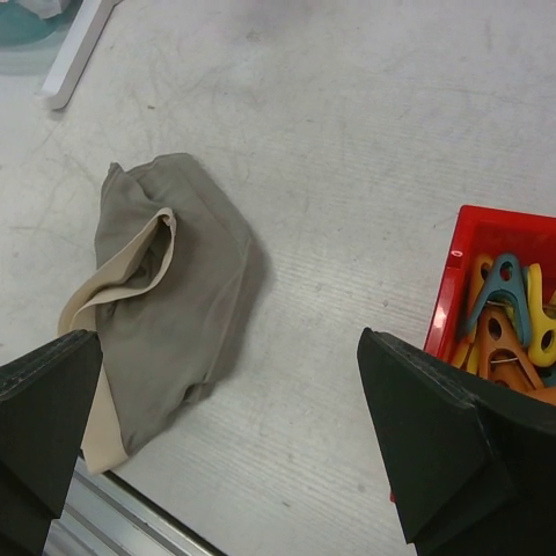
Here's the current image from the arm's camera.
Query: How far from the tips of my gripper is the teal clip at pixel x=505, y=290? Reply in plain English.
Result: The Euclidean distance from the gripper fingertips to the teal clip at pixel x=505, y=290 is 7.9 in.
